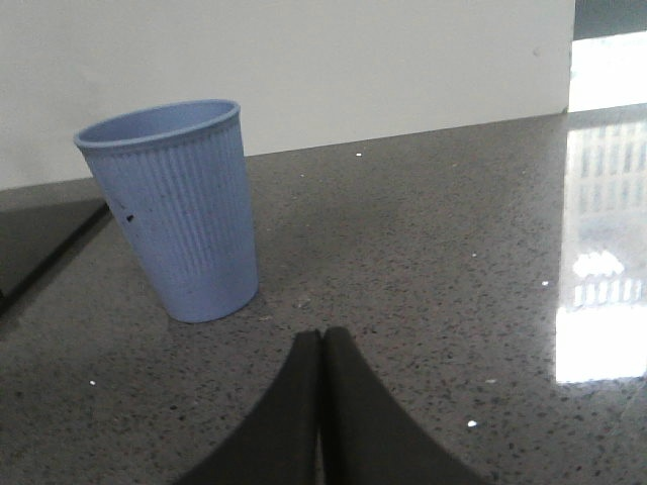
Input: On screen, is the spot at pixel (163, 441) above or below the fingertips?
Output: below
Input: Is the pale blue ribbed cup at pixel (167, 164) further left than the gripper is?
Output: yes
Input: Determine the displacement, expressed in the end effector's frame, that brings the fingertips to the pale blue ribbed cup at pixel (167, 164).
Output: left by 7.2 cm, then up by 2.0 cm, then forward by 12.7 cm
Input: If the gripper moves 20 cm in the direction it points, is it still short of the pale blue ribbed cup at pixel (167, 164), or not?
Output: no
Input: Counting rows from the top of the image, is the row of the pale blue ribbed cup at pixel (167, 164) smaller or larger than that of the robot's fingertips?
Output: smaller
